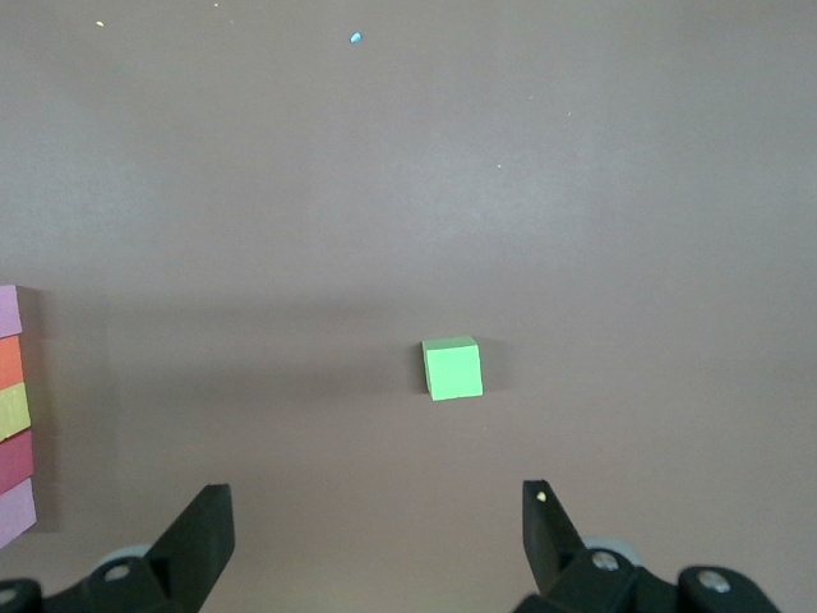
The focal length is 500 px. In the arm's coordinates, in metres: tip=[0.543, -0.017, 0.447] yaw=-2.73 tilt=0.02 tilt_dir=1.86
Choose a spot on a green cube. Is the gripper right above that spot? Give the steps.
Green cube: at (452, 358)
Going straight down, the gripper lands at: (400, 309)
Error right in the picture ≈ 0.059 m
Error up in the picture ≈ -0.050 m
Picture right, in the arm's axes = (cos(yaw), sin(yaw)) = (cos(-2.73), sin(-2.73)) = (-0.916, -0.400)
Picture up, in the arm's axes = (-sin(yaw), cos(yaw)) = (0.400, -0.916)
Move = error right · picture right + error up · picture up = 0.059 · (-0.916, -0.400) + (-0.050) · (0.400, -0.916) = (-0.074, 0.022) m
New position = tip + move = (0.543, -0.017) + (-0.074, 0.022) = (0.469, 0.005) m
Distance to move = √((-0.074)² + 0.022²) = 0.077 m
Lined up (within 0.02 m)? 0.077 ≥ 0.02, so no
